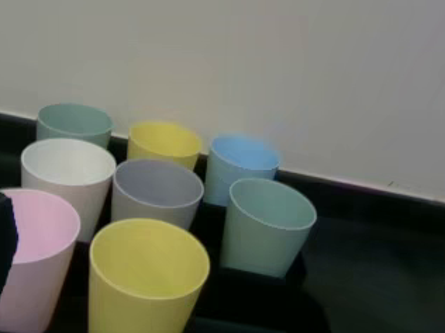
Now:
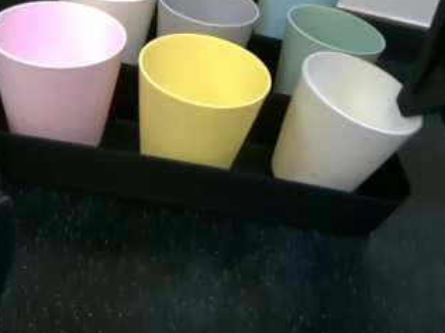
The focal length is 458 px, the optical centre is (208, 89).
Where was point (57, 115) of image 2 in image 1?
[9, 308]
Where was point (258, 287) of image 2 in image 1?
out of view
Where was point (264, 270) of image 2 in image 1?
out of view
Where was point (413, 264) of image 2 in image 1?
out of view
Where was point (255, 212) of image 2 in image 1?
out of view
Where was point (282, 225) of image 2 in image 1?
out of view
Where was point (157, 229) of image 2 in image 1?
out of view
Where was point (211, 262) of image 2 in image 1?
out of view
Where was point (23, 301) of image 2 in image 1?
out of view
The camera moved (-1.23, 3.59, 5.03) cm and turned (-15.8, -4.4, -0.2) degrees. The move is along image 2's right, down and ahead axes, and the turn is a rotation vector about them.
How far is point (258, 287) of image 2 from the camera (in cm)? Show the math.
Same point in image 1: out of view, so can't triangulate
Depth ~ 25.2 cm
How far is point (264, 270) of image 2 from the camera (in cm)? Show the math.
Same point in image 1: out of view, so can't triangulate
Depth ~ 26.1 cm
